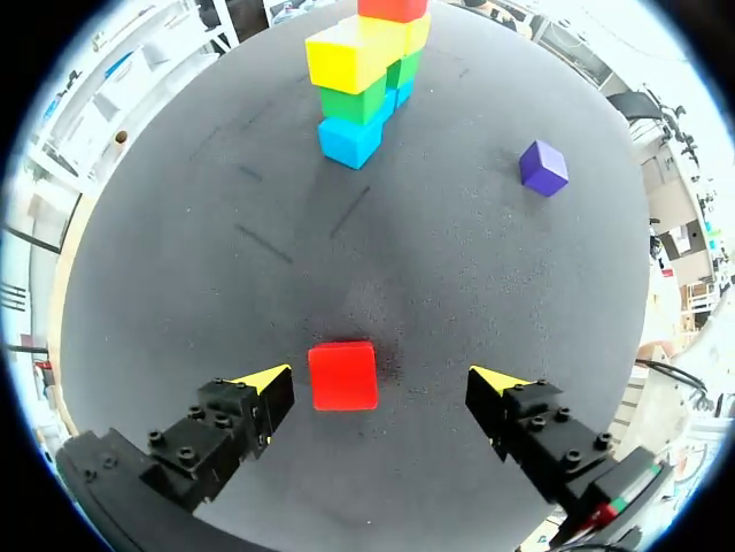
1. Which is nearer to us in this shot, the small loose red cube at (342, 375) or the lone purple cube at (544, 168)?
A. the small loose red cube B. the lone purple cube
A
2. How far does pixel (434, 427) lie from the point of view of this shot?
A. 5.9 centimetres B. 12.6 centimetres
B
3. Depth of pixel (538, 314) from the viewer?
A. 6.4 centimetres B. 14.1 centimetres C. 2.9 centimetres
B
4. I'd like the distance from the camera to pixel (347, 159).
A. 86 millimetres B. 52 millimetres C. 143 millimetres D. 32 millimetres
C
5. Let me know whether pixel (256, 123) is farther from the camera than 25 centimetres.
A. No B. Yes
A
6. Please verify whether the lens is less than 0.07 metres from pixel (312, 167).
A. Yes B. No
B
